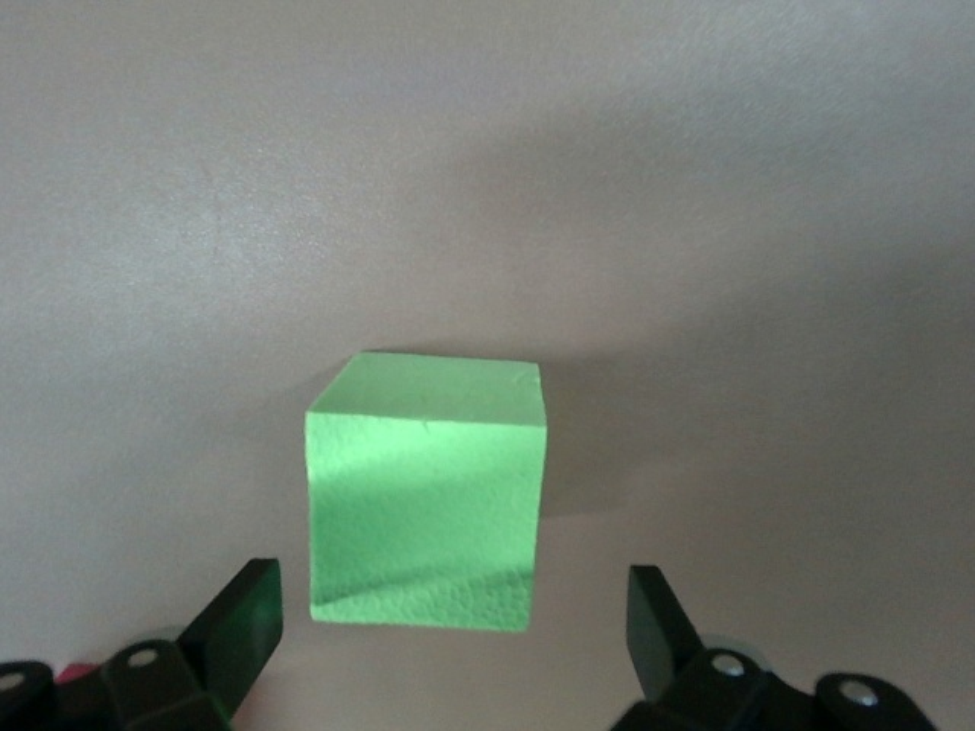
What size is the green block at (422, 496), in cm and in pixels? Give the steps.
Physical span ≈ 8.1 cm
Endpoints: (416, 625), (429, 356)
Span in pixels = √((429 − 416)² + (625 − 356)²) = 269 px
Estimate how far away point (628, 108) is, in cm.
17.8
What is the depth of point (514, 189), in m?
0.18
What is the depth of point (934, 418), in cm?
20.8
